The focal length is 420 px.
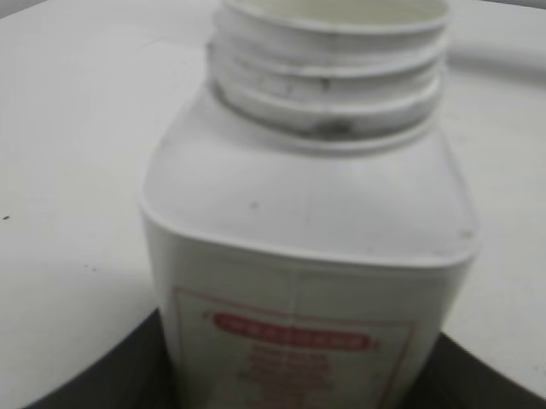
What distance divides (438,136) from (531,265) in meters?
0.113

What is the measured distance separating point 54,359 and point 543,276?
0.200 m

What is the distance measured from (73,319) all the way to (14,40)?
0.318 m

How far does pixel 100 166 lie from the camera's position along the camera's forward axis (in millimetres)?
232

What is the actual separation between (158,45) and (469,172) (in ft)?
0.933

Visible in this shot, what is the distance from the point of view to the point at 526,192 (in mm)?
238

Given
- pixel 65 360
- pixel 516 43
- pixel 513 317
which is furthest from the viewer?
pixel 516 43

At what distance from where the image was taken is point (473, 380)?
7.3 centimetres

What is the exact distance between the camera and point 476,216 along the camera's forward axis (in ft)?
0.715

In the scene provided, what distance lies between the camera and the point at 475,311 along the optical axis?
17.0 cm

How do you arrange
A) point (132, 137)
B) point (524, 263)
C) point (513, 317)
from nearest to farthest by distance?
1. point (513, 317)
2. point (524, 263)
3. point (132, 137)

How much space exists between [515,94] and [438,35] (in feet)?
0.365

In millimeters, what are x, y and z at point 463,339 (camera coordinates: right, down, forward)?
(72, 56, 160)

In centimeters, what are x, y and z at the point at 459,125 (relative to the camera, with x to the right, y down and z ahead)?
(13.1, -4.6, 29.7)

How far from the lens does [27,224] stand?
0.193m

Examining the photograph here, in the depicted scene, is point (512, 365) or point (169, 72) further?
point (169, 72)

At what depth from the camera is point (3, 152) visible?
23.7 centimetres

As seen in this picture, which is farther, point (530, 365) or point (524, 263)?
point (524, 263)

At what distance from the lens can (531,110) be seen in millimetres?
323

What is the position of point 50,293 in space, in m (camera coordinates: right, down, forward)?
(-0.086, 0.040, 0.164)

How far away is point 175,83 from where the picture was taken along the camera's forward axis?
0.323 meters

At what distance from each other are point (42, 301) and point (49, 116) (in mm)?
152

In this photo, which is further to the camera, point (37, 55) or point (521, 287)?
point (37, 55)
